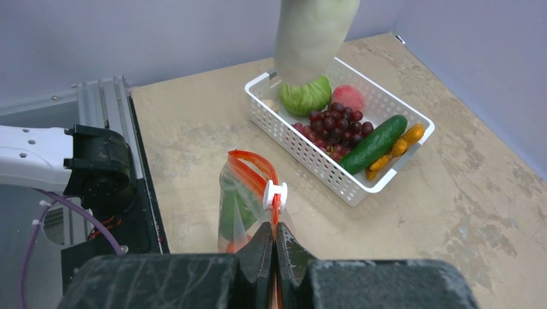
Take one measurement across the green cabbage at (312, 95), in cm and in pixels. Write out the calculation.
Physical span ≈ 9.9 cm
Edge pixels: (281, 101), (331, 92)
Span in the image = √((331 - 281)² + (101 - 92)²) = 51 px
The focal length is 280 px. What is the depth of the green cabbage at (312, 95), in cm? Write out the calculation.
Depth = focal length × physical span / span in the image = 280 × 9.9 / 51 = 54.4 cm
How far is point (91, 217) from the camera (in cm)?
37.1
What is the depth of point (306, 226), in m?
0.462
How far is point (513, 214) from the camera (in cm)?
50.7
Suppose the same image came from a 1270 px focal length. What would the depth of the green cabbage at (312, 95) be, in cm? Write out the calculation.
Depth = focal length × physical span / span in the image = 1270 × 9.9 / 51 = 246.5 cm
